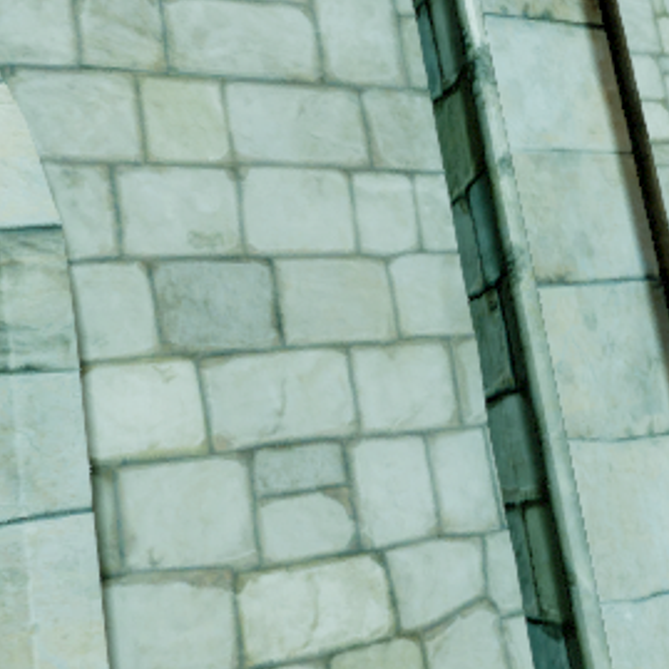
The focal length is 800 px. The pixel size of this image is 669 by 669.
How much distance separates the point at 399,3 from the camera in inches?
130

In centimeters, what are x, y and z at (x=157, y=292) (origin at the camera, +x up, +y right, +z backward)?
(13, -58, -261)

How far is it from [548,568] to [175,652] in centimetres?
126

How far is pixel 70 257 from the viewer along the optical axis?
2.54m

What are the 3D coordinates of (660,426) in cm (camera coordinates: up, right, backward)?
(-33, 113, -281)

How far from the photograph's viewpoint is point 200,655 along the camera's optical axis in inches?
92.7

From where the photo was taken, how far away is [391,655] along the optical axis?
256 cm

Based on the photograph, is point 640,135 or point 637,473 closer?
point 637,473

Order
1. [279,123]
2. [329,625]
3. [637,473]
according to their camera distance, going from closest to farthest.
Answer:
[329,625] → [637,473] → [279,123]

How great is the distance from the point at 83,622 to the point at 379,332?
1.38 meters

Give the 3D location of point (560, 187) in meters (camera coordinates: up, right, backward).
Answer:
(0.52, 0.80, -2.92)

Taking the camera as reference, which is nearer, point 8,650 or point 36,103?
point 8,650

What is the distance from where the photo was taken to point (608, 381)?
278cm

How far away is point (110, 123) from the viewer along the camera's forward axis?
270 cm

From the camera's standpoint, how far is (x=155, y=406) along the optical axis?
250 centimetres

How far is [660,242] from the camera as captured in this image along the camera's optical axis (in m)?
3.00

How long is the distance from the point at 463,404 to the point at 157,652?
1368 millimetres

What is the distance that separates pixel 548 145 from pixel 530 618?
1686mm

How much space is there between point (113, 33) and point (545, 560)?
233 centimetres

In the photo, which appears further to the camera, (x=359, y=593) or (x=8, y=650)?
(x=359, y=593)

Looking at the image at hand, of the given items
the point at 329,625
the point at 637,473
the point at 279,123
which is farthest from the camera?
the point at 279,123

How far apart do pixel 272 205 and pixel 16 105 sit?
34.9 inches

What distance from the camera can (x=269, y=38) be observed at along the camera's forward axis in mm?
3025
